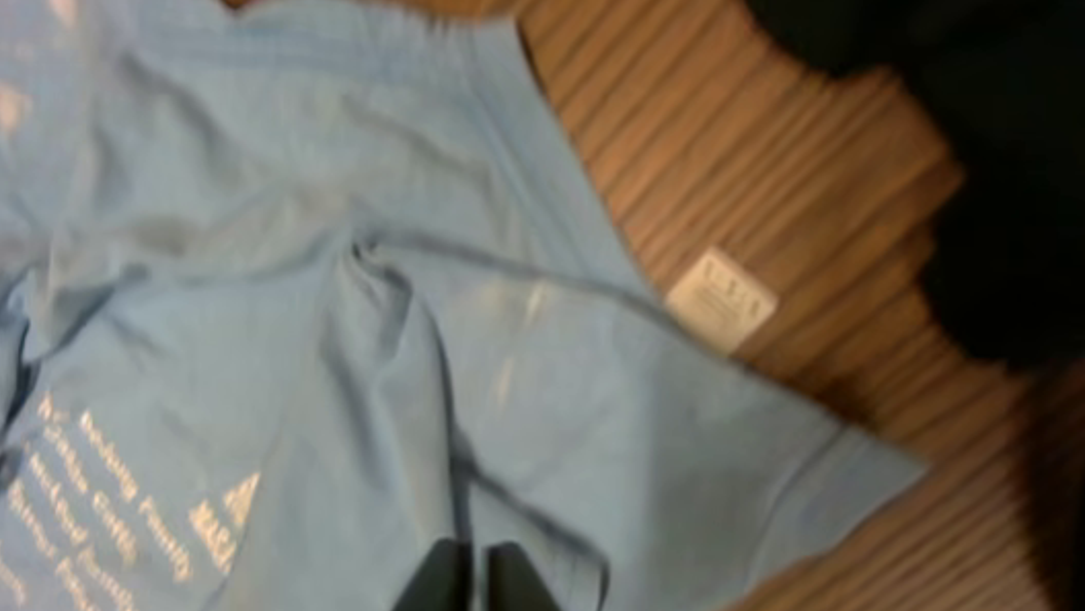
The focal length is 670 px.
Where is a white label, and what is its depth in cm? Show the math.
Position in the image: (720, 301)
Opposite edges: (689, 270), (751, 333)
Size in pixels = √((751 − 689)² + (333 − 270)²) = 88 px
Actual size ≈ 2.6 cm
Depth = focal length × actual size / size in pixels = 670 × 2.6 / 88 = 19.8 cm
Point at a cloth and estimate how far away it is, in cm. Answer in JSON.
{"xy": [296, 350], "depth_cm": 25.1}
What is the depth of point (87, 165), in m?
0.27
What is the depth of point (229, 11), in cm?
24.8
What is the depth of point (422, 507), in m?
0.24
